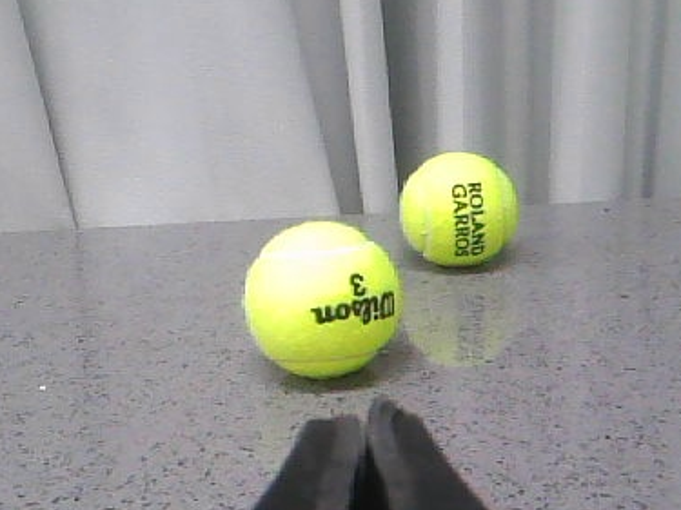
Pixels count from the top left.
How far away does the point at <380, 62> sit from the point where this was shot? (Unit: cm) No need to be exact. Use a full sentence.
In this image, the depth of the point at <380, 62> is roughly 64 cm.

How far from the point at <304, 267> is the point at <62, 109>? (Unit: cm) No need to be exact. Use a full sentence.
The point at <304, 267> lies at a distance from the point at <62, 109> of about 36 cm.

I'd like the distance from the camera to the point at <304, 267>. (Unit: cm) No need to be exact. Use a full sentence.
The range from the camera to the point at <304, 267> is 37 cm.

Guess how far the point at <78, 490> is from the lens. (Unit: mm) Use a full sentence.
The range from the camera to the point at <78, 490> is 321 mm.

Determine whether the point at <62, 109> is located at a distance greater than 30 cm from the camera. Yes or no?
yes

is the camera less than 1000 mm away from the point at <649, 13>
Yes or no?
yes

